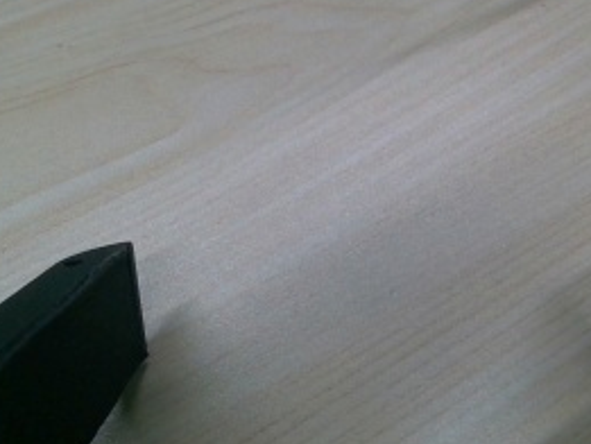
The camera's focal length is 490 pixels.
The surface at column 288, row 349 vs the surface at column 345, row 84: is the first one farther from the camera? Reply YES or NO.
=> NO
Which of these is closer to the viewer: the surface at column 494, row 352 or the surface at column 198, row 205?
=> The surface at column 494, row 352
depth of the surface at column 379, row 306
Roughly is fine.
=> ~10 centimetres
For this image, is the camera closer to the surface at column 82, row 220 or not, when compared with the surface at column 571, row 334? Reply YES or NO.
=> NO
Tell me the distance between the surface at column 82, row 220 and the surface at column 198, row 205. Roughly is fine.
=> ~3 centimetres
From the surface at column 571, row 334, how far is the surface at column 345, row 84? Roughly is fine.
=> ~8 centimetres
